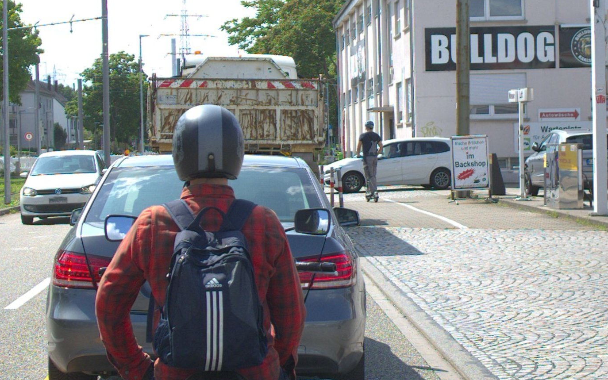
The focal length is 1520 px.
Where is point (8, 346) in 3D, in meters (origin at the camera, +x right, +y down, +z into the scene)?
(-2.25, 1.19, 11.52)

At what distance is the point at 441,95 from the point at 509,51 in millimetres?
2619

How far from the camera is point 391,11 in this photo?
63728 mm

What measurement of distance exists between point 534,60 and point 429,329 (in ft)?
124

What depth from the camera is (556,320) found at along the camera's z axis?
12.7 metres

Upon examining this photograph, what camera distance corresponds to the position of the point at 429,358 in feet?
36.4

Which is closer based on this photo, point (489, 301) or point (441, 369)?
point (441, 369)

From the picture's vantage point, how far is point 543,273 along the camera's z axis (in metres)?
16.8

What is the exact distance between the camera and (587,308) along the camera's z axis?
534 inches

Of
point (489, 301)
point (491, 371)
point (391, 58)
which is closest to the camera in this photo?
point (491, 371)

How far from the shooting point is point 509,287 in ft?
50.8

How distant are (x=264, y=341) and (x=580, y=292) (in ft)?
34.7

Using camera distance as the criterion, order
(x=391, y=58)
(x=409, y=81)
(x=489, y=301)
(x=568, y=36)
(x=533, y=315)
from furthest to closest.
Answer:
(x=391, y=58)
(x=409, y=81)
(x=568, y=36)
(x=489, y=301)
(x=533, y=315)

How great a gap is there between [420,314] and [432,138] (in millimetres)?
33253

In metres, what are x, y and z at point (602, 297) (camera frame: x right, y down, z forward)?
(2.78, 1.00, 14.23)

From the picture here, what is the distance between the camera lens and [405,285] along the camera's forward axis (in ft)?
53.2

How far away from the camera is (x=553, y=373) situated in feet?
32.7

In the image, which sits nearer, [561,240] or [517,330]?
[517,330]

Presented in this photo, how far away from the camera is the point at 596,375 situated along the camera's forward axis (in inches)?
388

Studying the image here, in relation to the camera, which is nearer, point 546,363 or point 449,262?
point 546,363

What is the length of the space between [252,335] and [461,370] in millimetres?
6161

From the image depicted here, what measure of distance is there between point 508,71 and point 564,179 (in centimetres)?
1565

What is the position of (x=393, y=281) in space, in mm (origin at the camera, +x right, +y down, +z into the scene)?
(992, 1008, 16817)
